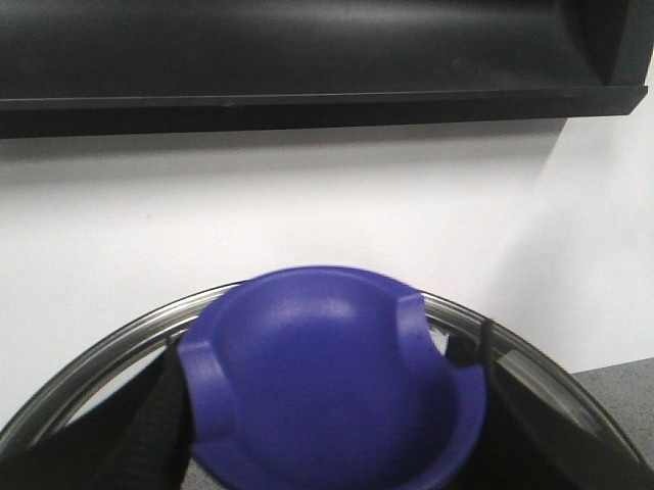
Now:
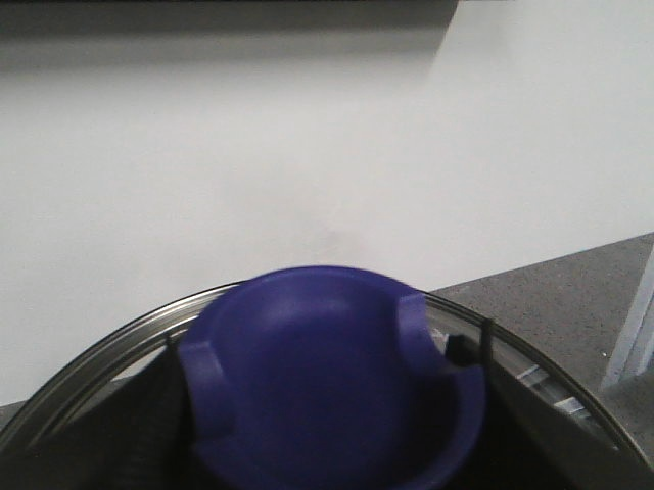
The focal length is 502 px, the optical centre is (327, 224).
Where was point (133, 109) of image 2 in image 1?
[286, 206]
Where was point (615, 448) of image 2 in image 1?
on the gripper
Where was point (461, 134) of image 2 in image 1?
[570, 230]
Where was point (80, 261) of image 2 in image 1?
hidden
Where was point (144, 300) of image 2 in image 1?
hidden
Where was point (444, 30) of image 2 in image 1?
[555, 137]
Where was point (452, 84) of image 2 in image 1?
[561, 184]
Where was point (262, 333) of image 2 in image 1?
moved
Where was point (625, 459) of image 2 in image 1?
on the gripper
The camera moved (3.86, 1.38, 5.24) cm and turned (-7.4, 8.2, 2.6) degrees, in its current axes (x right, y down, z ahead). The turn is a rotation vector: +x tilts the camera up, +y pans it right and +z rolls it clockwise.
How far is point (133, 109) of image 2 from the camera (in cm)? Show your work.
Same point in image 1: (286, 206)
Lens distortion: small
Without the rotation = (286, 206) rotated by (7.4, -8.2, -2.6) degrees = (209, 143)
Parallax in x = 209 - 133 = 76 px
Pixels from centre = 209 - 327 = -118 px
Depth = (focal length * move right - pixels from centre * move ahead) / parallax = (502 * 3.86 - (-118) * 5.24) / 76 = (1937.72 - (-618.32)) / 76 = 2556.04 / 76 = 33.6 cm
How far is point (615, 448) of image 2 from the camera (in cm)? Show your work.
Same point in image 1: it moves with the camera, so can't triangulate
Depth: about 7.2 cm
